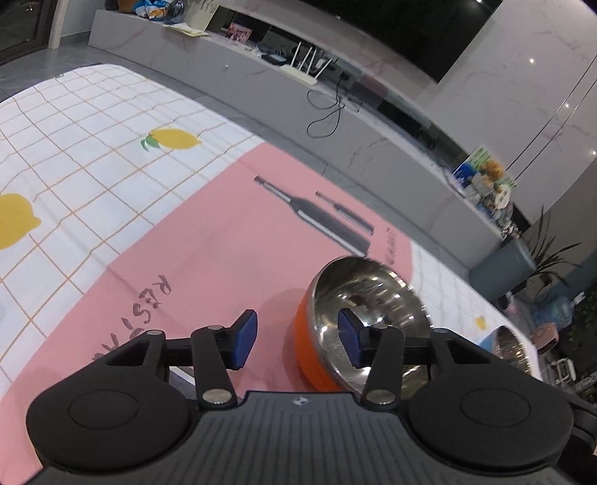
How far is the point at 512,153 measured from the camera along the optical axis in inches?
49.03

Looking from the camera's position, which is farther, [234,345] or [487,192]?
[487,192]

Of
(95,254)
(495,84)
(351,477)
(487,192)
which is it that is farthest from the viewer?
(487,192)

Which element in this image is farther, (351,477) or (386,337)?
(386,337)

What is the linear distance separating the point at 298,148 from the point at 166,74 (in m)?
0.936

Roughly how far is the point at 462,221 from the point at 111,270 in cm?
160.8

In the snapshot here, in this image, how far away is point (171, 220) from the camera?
0.252 m

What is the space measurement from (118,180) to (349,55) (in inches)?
57.85

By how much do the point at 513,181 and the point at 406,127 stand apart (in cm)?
77.7

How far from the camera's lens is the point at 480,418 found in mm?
44

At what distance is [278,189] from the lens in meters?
0.362

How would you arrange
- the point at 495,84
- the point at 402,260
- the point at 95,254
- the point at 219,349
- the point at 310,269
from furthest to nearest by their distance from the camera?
the point at 495,84 → the point at 402,260 → the point at 310,269 → the point at 95,254 → the point at 219,349

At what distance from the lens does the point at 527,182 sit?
1305 millimetres

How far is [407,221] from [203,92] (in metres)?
1.345

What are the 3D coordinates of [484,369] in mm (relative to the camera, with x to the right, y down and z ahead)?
(52, 34, 60)

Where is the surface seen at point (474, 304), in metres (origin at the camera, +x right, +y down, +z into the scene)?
(0.335, 0.106, 0.450)

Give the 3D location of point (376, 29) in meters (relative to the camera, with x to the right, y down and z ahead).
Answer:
(0.386, -1.092, 1.029)

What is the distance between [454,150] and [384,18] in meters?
0.872

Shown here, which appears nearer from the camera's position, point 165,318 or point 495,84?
point 165,318

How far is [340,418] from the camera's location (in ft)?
0.171

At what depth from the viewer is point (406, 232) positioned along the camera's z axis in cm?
138.4

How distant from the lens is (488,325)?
0.437 metres

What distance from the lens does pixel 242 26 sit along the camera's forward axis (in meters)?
1.252
